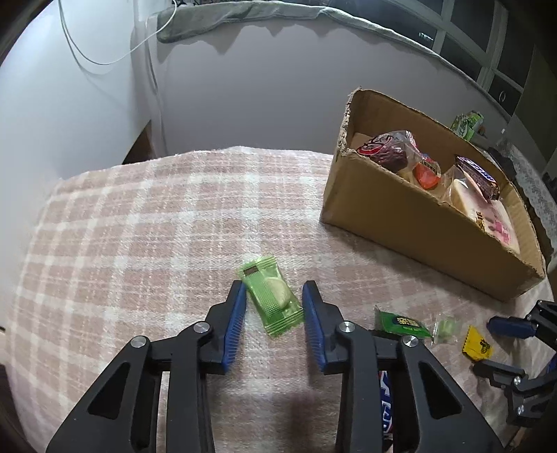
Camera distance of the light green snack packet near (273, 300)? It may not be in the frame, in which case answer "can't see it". Approximately 11.9 cm
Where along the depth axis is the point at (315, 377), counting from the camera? Approximately 9.8 cm
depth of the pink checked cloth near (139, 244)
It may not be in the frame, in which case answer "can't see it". Approximately 13.5 cm
